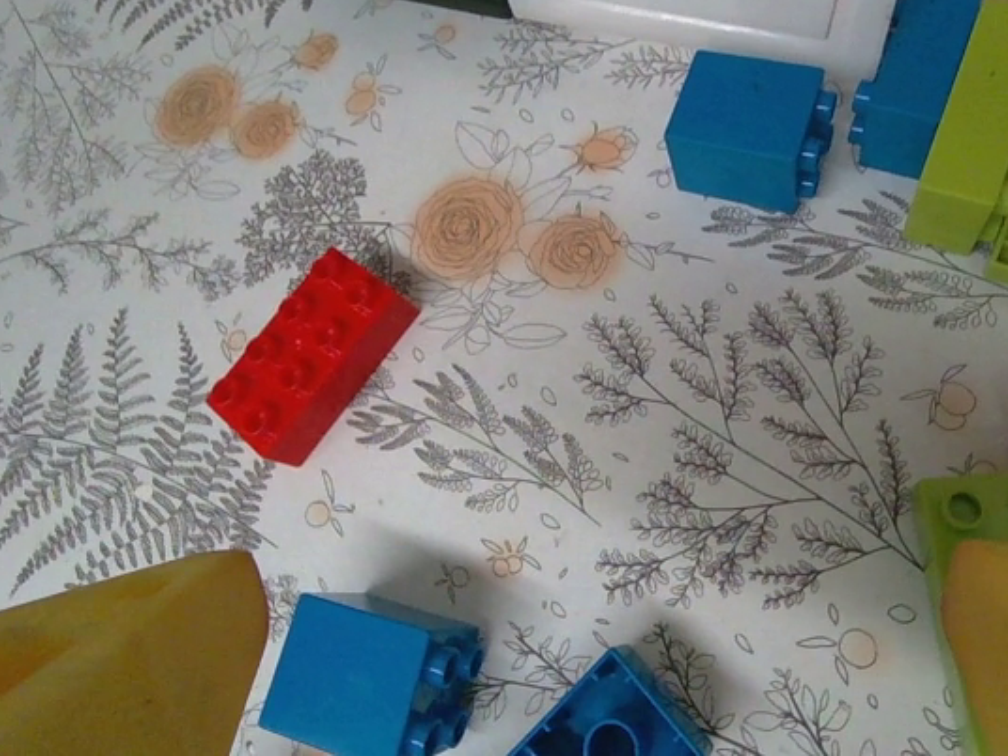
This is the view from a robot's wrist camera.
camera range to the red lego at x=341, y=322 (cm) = 22.8
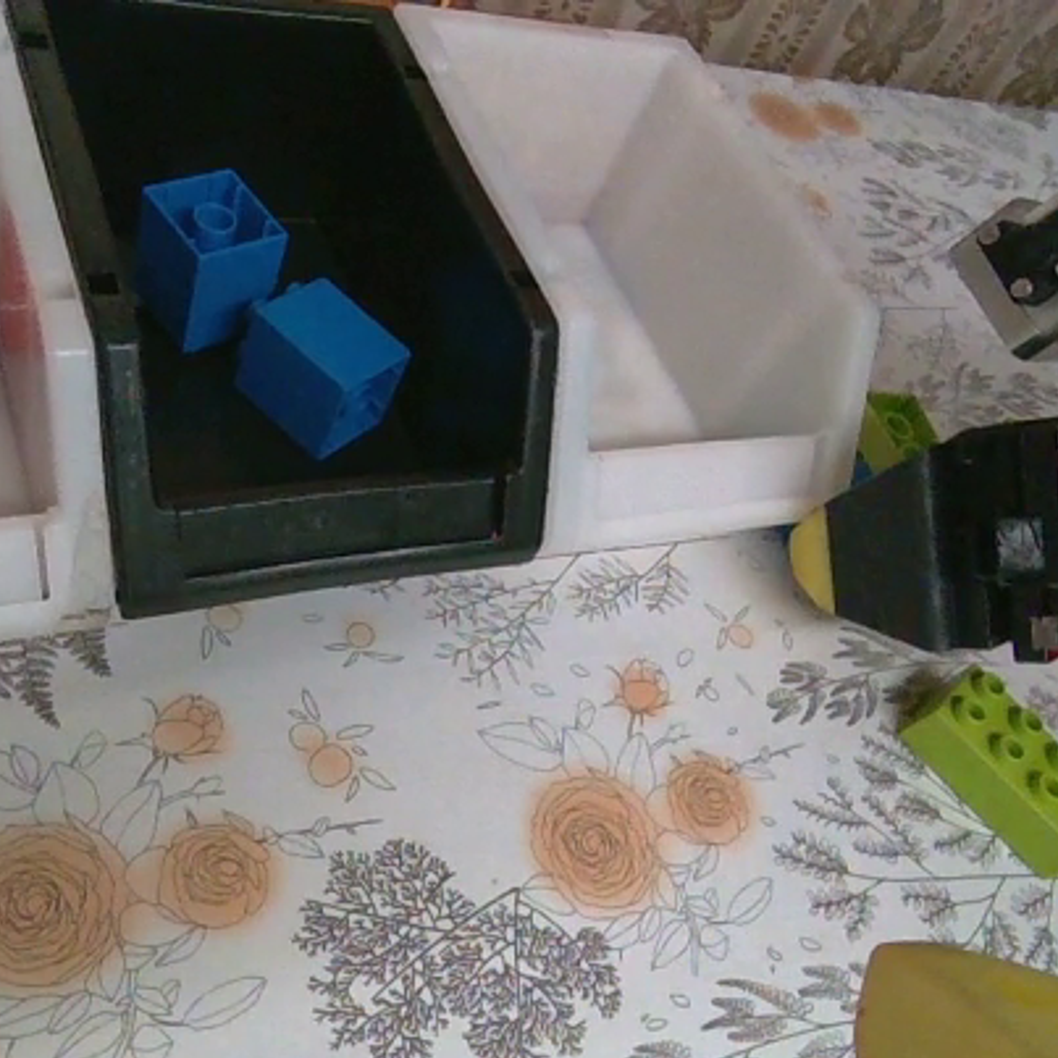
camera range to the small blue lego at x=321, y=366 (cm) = 29.7
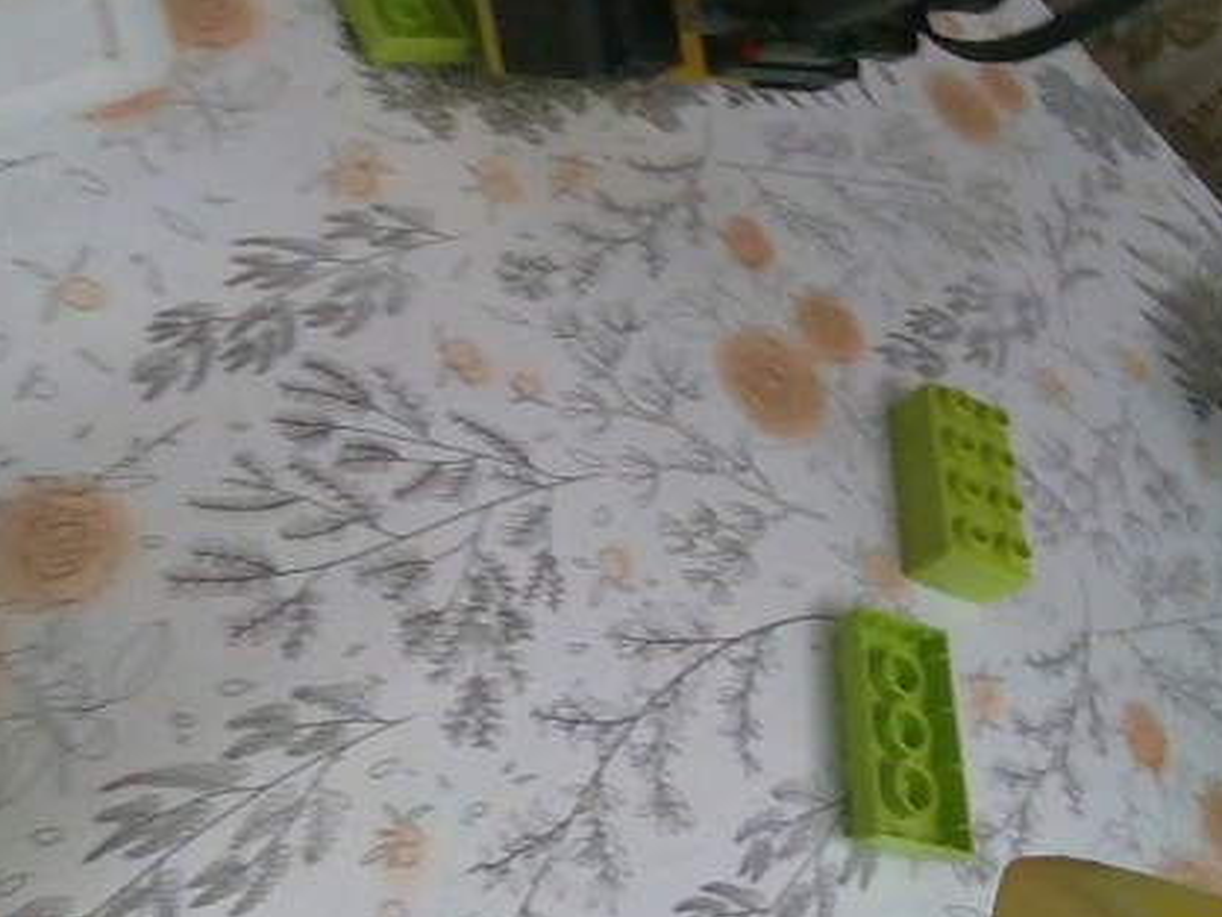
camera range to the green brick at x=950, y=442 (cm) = 34.7
